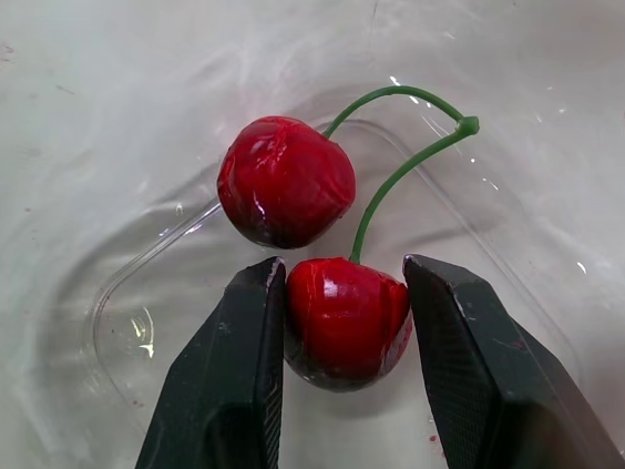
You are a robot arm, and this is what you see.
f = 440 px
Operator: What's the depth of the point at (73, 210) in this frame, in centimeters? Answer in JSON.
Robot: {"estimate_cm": 12.0}
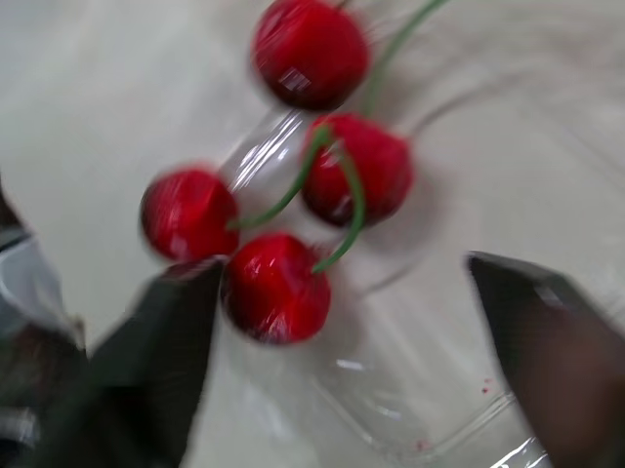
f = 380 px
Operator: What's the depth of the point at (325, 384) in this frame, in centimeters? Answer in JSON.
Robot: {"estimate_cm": 11.5}
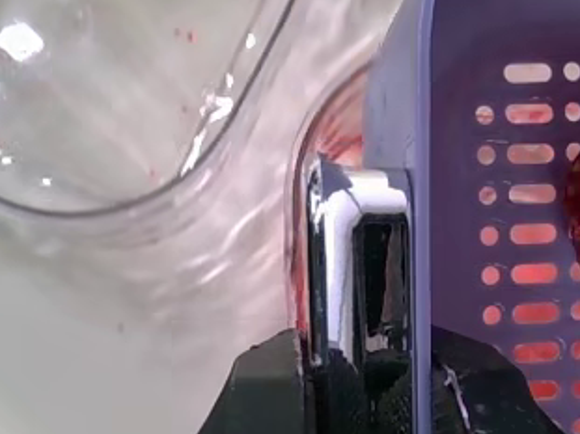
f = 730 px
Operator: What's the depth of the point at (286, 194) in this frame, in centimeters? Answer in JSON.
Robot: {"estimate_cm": 24.5}
